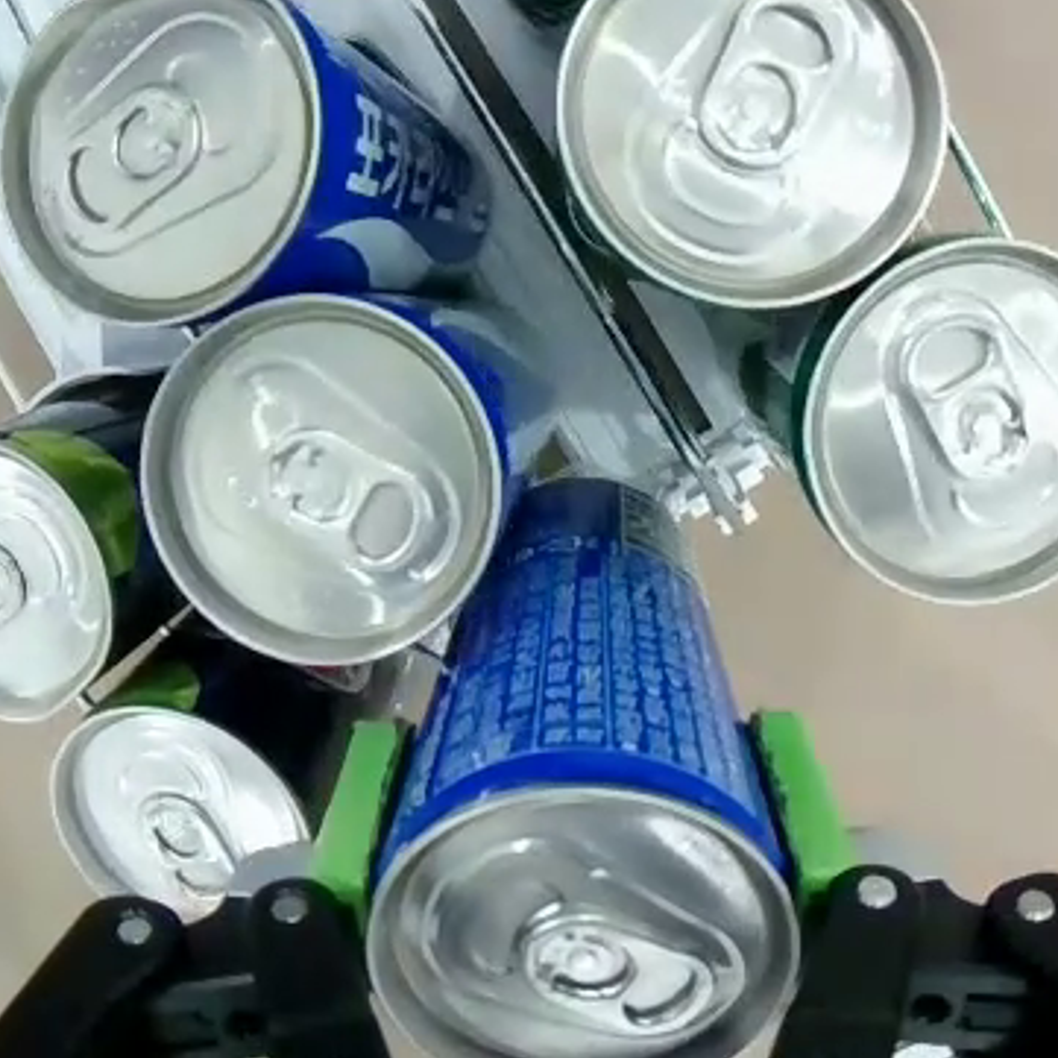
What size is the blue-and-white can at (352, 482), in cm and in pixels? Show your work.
True size ≈ 5.2 cm
Edges: (145, 455), (511, 503)
Apparent size = sqrt((511 - 145)^2 + (503 - 455)^2) = 369 px
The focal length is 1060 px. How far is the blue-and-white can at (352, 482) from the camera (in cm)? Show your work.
Distance from the camera = focal length * true size / apparent size = 1060 * 5.2 / 369 = 14.9 cm
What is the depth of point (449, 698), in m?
0.14
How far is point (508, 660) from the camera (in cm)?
13.5
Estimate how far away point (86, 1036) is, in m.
0.08
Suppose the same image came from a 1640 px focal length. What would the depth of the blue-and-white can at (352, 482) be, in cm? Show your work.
Distance from the camera = focal length * true size / apparent size = 1640 * 5.2 / 369 = 23.1 cm
